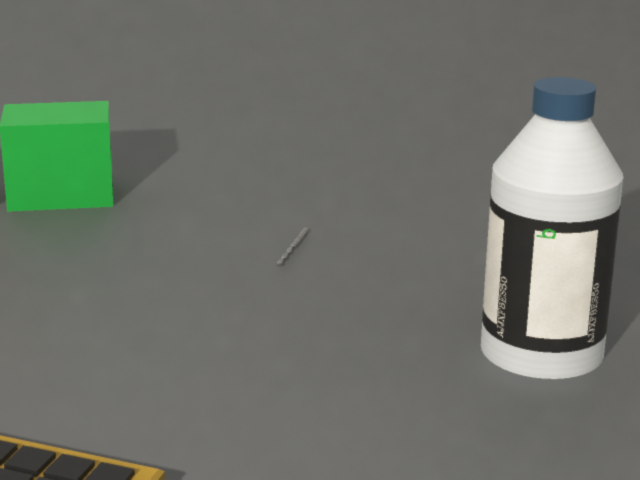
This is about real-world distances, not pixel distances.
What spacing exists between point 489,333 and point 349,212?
0.694 ft

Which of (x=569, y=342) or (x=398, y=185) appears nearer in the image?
(x=569, y=342)

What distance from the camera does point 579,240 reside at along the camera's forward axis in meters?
0.65

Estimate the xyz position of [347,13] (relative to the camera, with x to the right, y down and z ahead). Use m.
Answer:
(0.028, -0.234, 1.377)

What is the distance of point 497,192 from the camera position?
0.66m

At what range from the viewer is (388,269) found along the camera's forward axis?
79.8 cm

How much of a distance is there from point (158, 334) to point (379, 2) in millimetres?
782

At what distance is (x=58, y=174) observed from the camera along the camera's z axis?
2.855 ft

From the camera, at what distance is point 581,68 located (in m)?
1.20

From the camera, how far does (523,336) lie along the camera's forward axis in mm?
673

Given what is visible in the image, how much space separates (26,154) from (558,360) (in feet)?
1.25

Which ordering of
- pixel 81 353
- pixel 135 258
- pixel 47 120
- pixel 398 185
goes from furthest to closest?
pixel 398 185, pixel 47 120, pixel 135 258, pixel 81 353

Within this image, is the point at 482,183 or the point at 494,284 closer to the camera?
the point at 494,284

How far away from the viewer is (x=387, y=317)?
2.427 ft

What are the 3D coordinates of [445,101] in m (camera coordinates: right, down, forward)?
(0.104, -0.115, 1.105)

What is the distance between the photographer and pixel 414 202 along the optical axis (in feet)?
2.94

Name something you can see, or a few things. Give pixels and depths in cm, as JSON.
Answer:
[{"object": "block", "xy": [57, 155], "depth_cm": 86.5}]

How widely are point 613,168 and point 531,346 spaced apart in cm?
9.8
